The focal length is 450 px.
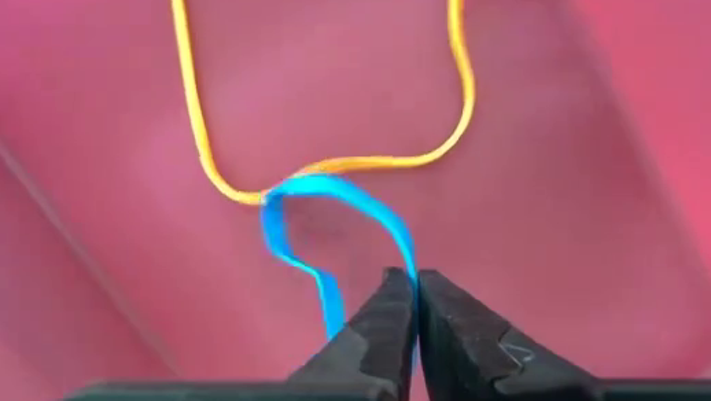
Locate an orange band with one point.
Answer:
(330, 83)

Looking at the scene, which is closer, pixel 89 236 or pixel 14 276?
pixel 14 276

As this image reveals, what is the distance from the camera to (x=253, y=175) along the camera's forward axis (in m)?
0.137

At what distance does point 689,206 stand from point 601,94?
4.5 cm

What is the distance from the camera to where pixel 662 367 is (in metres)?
0.138

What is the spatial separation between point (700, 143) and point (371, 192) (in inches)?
3.86

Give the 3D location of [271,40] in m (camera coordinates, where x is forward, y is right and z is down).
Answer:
(0.128, -0.024, -0.045)

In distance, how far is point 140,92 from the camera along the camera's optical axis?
135 mm

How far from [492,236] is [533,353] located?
0.240 feet

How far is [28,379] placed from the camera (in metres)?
0.111

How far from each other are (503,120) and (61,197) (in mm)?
137

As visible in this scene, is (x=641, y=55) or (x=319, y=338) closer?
(x=641, y=55)

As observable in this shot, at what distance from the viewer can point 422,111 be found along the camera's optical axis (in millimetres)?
128

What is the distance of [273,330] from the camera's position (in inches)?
5.78

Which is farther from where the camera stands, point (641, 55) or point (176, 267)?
point (176, 267)

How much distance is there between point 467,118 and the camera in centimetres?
12.7

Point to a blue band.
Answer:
[379,212]

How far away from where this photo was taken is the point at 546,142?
12.6 centimetres

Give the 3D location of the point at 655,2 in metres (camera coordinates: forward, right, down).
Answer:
(0.120, 0.083, -0.055)
